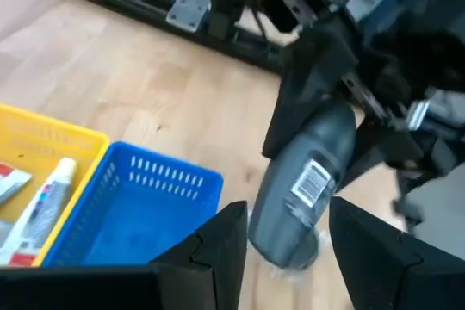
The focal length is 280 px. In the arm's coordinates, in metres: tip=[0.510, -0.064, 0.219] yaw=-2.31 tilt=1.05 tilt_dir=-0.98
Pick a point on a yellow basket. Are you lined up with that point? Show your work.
Yellow basket: at (29, 139)
Going straight down, the gripper lands at: (188, 302)
Gap right in the image ≈ -0.178 m
Gap up in the image ≈ 0.124 m
Image right, in the arm's axes = (cos(yaw), sin(yaw)) = (cos(-2.31), sin(-2.31)) = (-0.674, -0.739)
Image up, in the arm's axes = (-sin(yaw), cos(yaw)) = (0.739, -0.674)
Move = gap right × image right + gap up × image up = -0.178 × (-0.674, -0.739) + 0.124 × (0.739, -0.674) = (0.212, 0.048) m
Target = tip + move = (0.510, -0.064) + (0.212, 0.048) = (0.722, -0.016) m
Length of the move = √(0.212² + 0.048²) = 0.217 m
Lined up (within 0.02 m)? 0.217 ≥ 0.02, so no
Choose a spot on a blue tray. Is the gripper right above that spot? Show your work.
Blue tray: at (150, 197)
Going straight down, the gripper lands at: (188, 302)
Gap right in the image ≈ -0.058 m
Gap up in the image ≈ 0.098 m
Image right, in the arm's axes = (cos(yaw), sin(yaw)) = (cos(-2.31), sin(-2.31)) = (-0.674, -0.739)
Image up, in the arm's axes = (-sin(yaw), cos(yaw)) = (0.739, -0.674)
Move = gap right × image right + gap up × image up = -0.058 × (-0.674, -0.739) + 0.098 × (0.739, -0.674) = (0.112, -0.023) m
Target = tip + move = (0.510, -0.064) + (0.112, -0.023) = (0.622, -0.087) m
Length of the move = √(0.112² + (-0.023)²) = 0.114 m
Lined up (within 0.02 m)? 0.114 ≥ 0.02, so no
